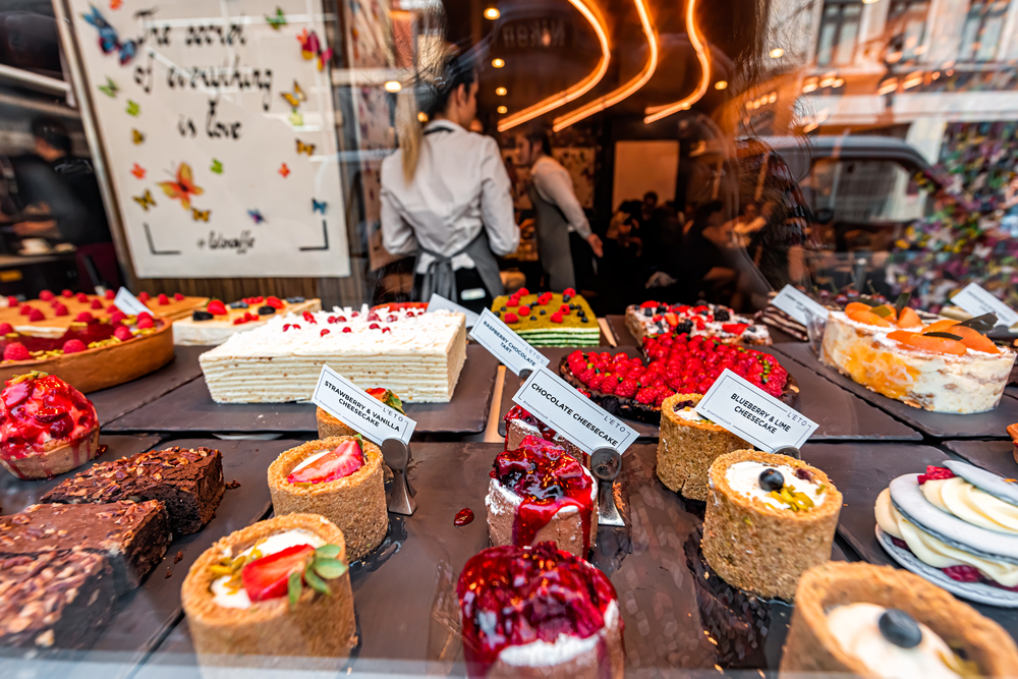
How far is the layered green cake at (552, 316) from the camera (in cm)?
73.9
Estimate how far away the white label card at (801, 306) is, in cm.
70.8
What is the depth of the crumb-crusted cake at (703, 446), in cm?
36.8
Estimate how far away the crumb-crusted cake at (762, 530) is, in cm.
29.1
